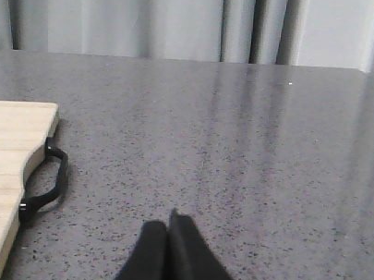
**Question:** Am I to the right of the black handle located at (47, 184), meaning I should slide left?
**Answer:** yes

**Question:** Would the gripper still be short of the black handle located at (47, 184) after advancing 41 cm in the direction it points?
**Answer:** no

